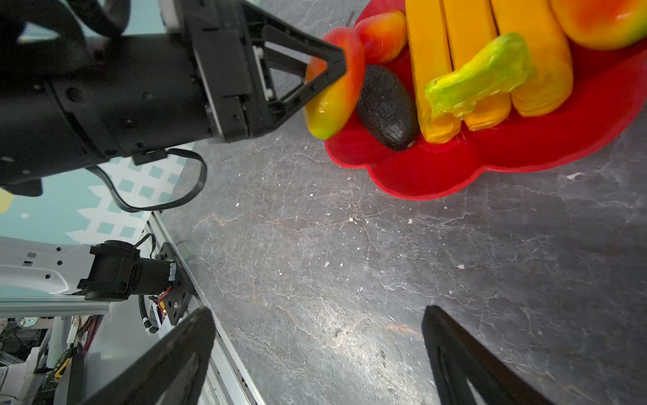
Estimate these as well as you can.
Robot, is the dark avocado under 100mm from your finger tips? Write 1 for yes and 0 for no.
0
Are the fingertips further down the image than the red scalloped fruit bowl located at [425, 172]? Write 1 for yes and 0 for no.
1
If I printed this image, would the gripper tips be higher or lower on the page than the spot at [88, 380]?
higher
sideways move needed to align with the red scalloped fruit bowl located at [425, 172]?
95mm right
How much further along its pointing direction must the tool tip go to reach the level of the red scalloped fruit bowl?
122mm
